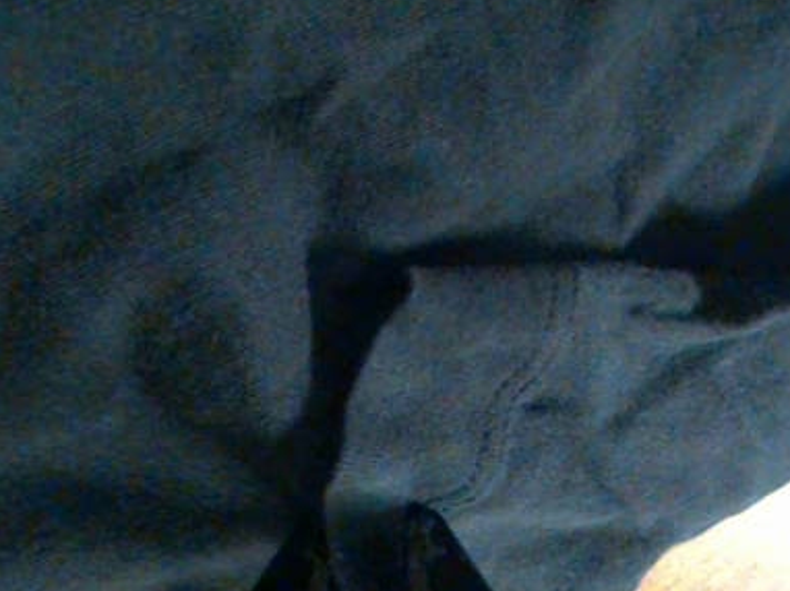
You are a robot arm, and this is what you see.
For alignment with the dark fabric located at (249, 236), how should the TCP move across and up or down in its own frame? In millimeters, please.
Move the gripper 15 mm left and 43 mm up.
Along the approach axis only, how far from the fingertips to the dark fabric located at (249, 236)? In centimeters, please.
Looks like 0.9 cm.
